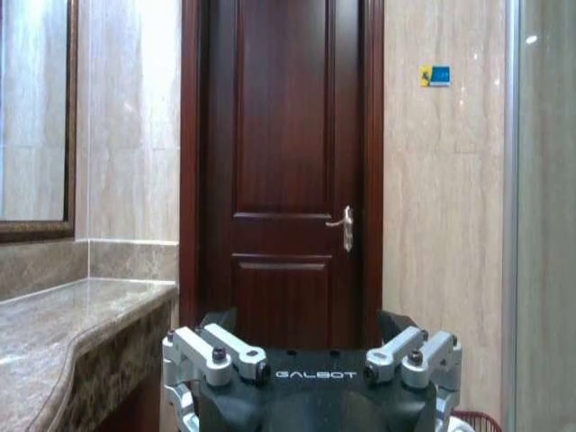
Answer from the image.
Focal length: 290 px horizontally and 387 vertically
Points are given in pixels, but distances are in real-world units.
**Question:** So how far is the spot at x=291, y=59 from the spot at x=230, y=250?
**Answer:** around 0.71 meters

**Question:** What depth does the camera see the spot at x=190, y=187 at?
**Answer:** around 1.19 meters

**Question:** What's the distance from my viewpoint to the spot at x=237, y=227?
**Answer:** around 1.30 meters

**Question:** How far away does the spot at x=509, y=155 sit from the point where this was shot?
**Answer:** around 1.20 meters

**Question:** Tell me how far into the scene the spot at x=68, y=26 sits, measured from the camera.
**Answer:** around 1.10 meters

